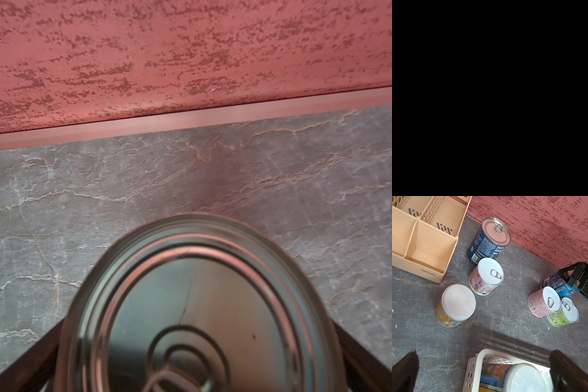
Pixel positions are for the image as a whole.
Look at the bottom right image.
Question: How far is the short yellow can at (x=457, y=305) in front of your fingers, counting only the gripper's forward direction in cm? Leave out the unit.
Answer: 14.1

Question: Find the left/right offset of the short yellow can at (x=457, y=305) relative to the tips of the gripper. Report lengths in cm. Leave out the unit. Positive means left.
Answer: 4.9

